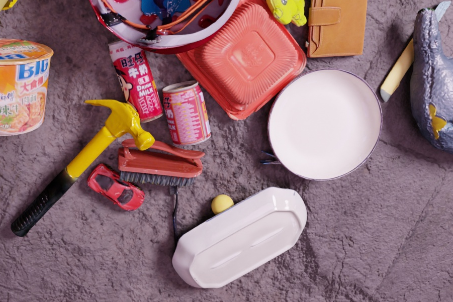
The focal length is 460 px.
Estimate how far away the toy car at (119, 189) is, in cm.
80.0
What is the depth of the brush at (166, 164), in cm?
77.7
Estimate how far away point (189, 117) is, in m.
0.72
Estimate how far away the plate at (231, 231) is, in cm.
83.5
